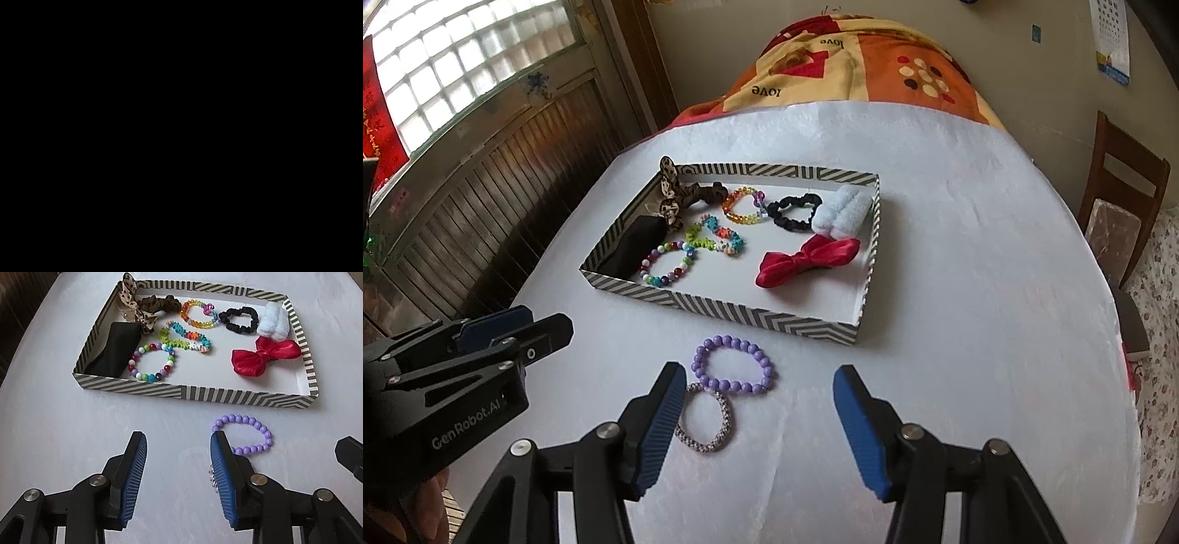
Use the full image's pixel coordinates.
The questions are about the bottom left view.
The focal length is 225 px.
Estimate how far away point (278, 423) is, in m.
0.273
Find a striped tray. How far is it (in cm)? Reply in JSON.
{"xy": [190, 393], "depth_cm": 27.5}
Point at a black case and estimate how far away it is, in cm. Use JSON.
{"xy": [116, 351], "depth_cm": 29.8}
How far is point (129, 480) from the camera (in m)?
0.081
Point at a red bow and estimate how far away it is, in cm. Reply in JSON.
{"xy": [263, 356], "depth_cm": 30.7}
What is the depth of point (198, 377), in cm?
31.4
